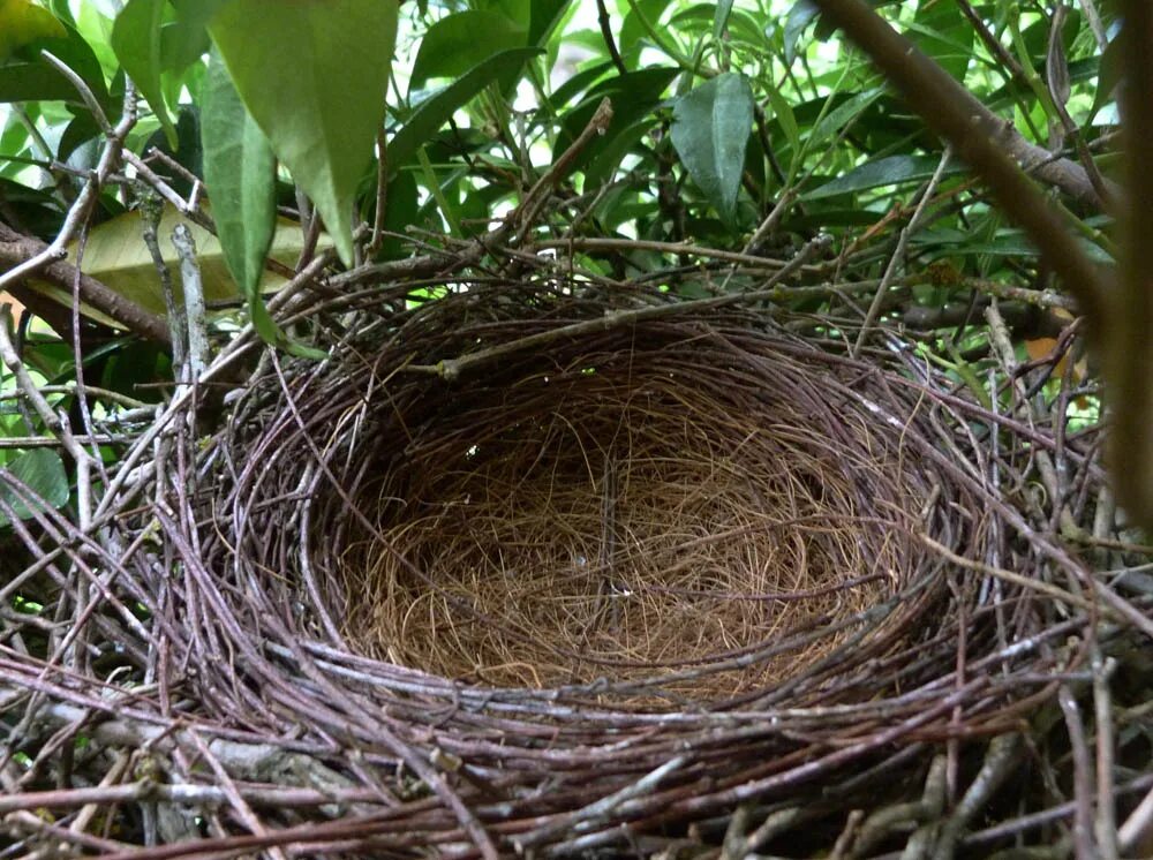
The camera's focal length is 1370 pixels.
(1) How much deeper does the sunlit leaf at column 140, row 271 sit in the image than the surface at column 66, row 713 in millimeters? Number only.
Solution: 68
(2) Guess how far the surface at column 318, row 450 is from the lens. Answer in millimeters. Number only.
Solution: 266
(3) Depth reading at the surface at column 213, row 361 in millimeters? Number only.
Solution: 270
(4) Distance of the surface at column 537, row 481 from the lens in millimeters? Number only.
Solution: 311
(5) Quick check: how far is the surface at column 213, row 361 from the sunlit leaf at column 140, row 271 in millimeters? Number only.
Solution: 29
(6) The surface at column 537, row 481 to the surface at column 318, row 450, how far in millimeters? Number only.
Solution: 61
